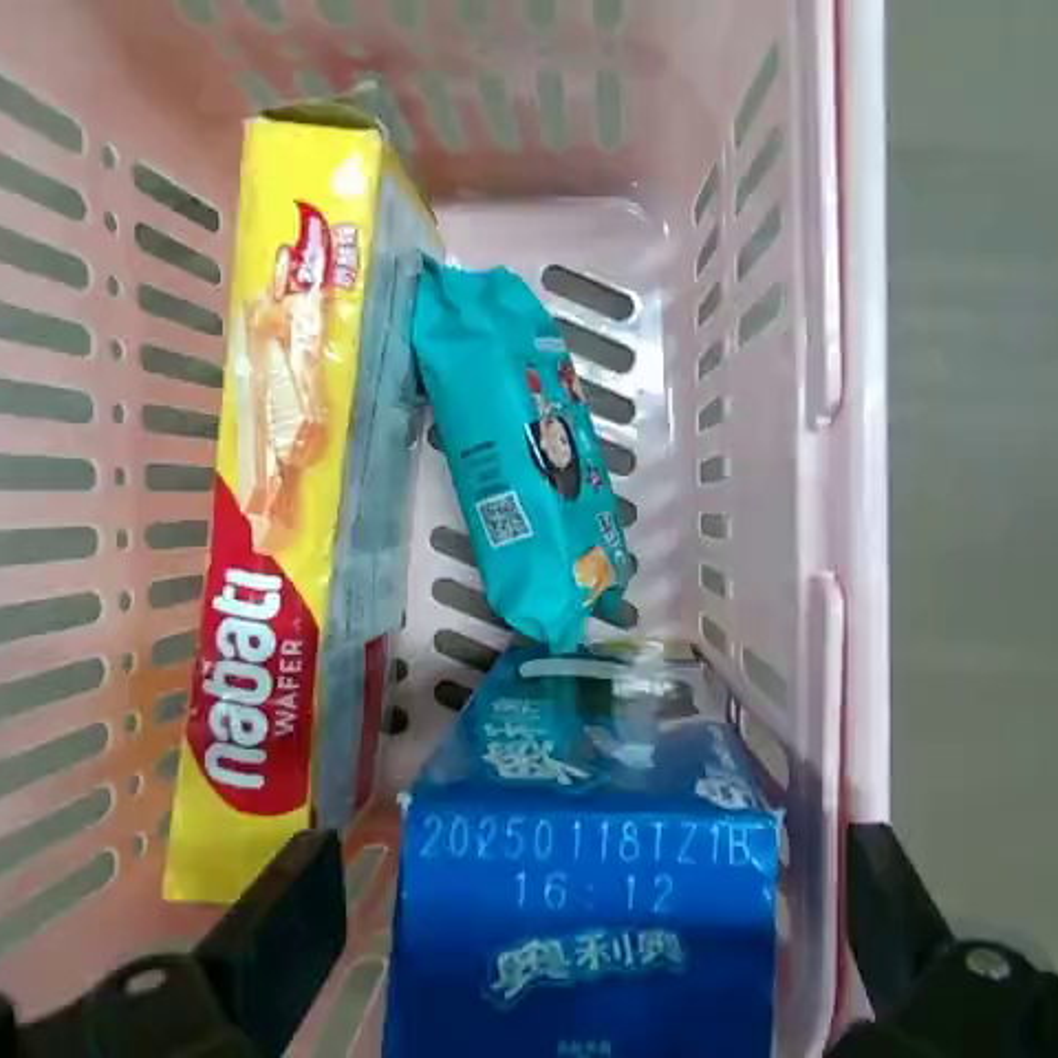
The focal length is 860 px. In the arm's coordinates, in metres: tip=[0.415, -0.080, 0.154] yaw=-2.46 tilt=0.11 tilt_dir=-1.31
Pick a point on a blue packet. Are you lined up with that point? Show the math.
Blue packet: pixel (585, 871)
Where the gripper would land: (602, 831)
Offset right in the image ≈ -0.002 m
Offset up in the image ≈ 0.003 m
Image right, in the arm's axes = (cos(yaw), sin(yaw)) = (cos(-2.46), sin(-2.46)) = (-0.777, -0.630)
Image up, in the arm's axes = (-sin(yaw), cos(yaw)) = (0.630, -0.777)
Move = offset right × image right + offset up × image up = -0.002 × (-0.777, -0.630) + 0.003 × (0.630, -0.777) = (0.003, -0.001) m
Goal = tip + move = (0.415, -0.080) + (0.003, -0.001) = (0.418, -0.081) m
Length of the move = √(0.003² + (-0.001)²) = 0.003 m
Lined up (within 0.02 m)? 0.003 < 0.02, so yes
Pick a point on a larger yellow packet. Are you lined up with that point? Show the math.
Larger yellow packet: pixel (283, 488)
Where the gripper would land: (602, 831)
Offset right in the image ≈ -0.078 m
Offset up in the image ≈ 0.064 m
Image right, in the arm's axes = (cos(yaw), sin(yaw)) = (cos(-2.46), sin(-2.46)) = (-0.777, -0.630)
Image up, in the arm's axes = (-sin(yaw), cos(yaw)) = (0.630, -0.777)
Move = offset right × image right + offset up × image up = -0.078 × (-0.777, -0.630) + 0.064 × (0.630, -0.777) = (0.101, -0.001) m
Goal = tip + move = (0.415, -0.080) + (0.101, -0.001) = (0.516, -0.081) m
Length of the move = √(0.101² + (-0.001)²) = 0.101 m
Lined up (within 0.02 m)? 0.101 ≥ 0.02, so no
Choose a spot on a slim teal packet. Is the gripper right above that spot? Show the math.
Slim teal packet: pixel (525, 472)
Where the gripper would land: (602, 831)
Offset right in the image ≈ -0.024 m
Offset up in the image ≈ 0.070 m
Image right, in the arm's axes = (cos(yaw), sin(yaw)) = (cos(-2.46), sin(-2.46)) = (-0.777, -0.630)
Image up, in the arm's axes = (-sin(yaw), cos(yaw)) = (0.630, -0.777)
Move = offset right × image right + offset up × image up = -0.024 × (-0.777, -0.630) + 0.070 × (0.630, -0.777) = (0.063, -0.039) m
Goal = tip + move = (0.415, -0.080) + (0.063, -0.039) = (0.478, -0.119) m
Length of the move = √(0.063² + (-0.039)²) = 0.074 m
Lined up (within 0.02 m)? 0.074 ≥ 0.02, so no
